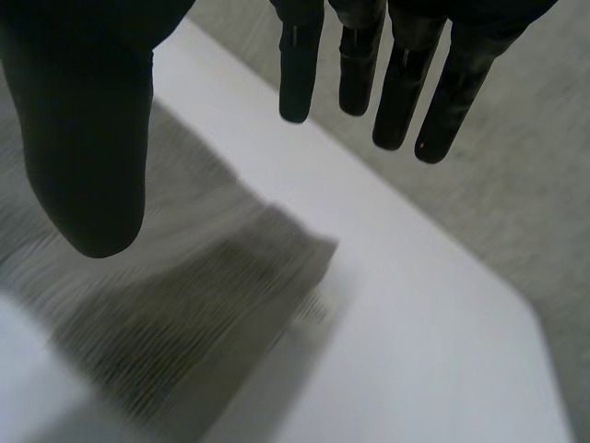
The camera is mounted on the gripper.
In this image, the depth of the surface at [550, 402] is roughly 36 cm.
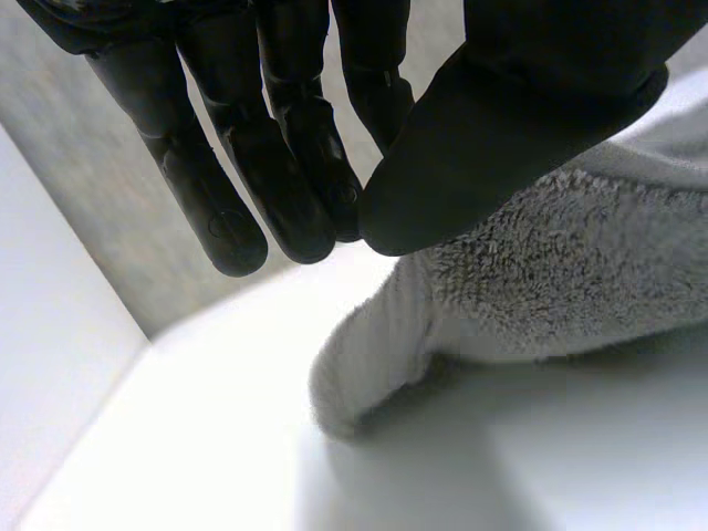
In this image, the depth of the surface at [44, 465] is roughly 42 cm.
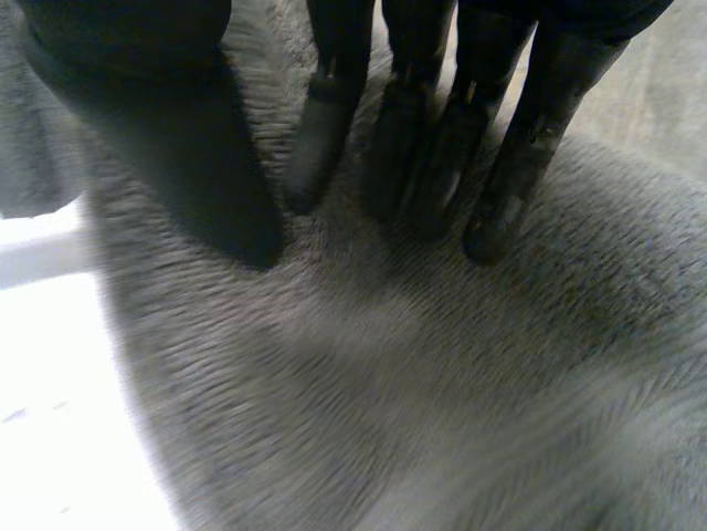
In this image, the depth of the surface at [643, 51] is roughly 54 cm.
